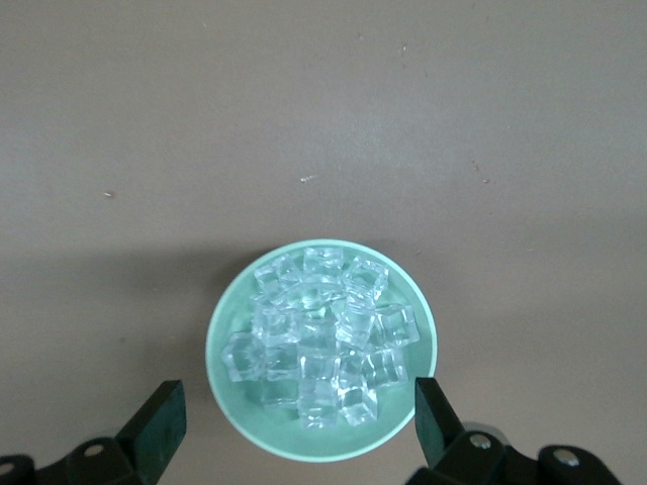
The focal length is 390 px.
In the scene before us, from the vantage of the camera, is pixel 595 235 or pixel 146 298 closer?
pixel 146 298

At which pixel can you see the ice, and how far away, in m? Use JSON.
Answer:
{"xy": [318, 338], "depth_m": 0.247}

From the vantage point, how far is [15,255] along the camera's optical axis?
0.845 ft

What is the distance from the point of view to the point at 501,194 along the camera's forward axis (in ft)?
0.915

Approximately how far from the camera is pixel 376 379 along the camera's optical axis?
0.248 meters

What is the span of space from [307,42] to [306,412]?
24.1 cm

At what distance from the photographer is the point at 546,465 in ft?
0.307

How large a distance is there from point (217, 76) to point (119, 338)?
19.0 centimetres

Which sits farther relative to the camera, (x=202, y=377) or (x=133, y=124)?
(x=202, y=377)

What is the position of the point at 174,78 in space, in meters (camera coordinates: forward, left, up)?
(0.254, 0.099, 0.109)

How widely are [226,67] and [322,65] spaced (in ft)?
0.208

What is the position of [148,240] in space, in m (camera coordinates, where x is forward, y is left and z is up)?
(0.264, 0.120, 0.002)

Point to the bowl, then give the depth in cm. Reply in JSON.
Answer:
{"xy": [224, 399], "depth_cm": 22.7}

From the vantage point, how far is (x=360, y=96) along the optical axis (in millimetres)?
265

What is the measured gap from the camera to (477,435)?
105 millimetres

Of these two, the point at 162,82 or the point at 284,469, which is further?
the point at 284,469

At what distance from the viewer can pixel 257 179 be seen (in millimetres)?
265

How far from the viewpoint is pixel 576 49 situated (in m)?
0.272

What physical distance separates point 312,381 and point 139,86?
22.1cm
